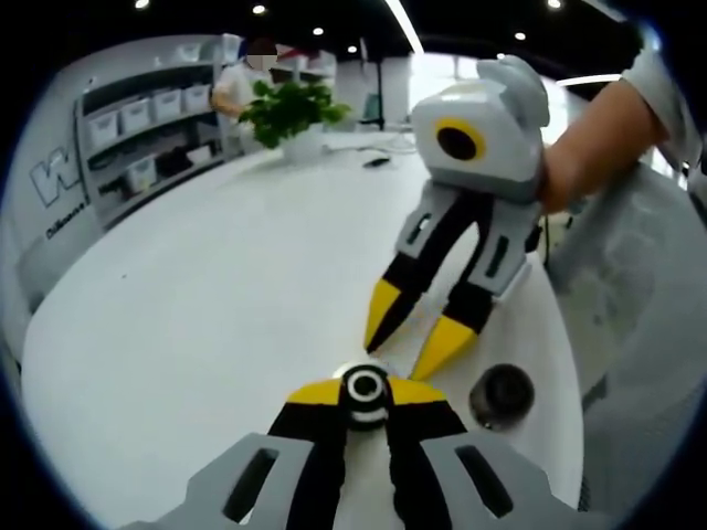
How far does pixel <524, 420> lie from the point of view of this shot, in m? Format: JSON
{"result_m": 0.103}
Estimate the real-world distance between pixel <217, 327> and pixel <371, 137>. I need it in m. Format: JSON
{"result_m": 1.304}
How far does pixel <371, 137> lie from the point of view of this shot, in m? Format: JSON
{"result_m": 1.180}
